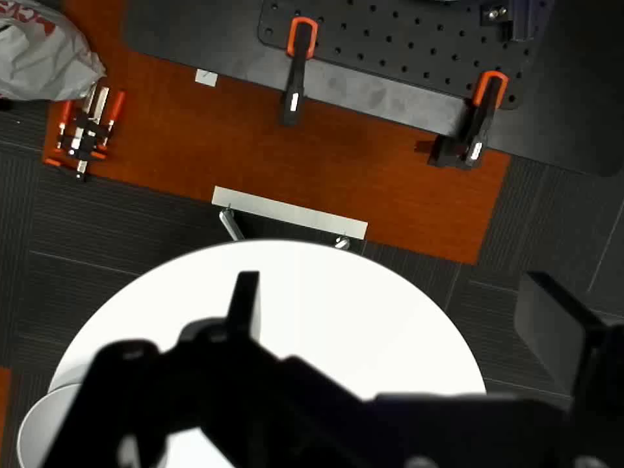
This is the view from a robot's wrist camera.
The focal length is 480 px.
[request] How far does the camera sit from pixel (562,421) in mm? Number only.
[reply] 81
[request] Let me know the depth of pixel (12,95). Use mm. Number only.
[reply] 1075
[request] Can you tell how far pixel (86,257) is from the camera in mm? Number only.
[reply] 1296
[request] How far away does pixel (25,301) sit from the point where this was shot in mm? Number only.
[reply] 1307
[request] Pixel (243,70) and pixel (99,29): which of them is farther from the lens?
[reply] pixel (99,29)
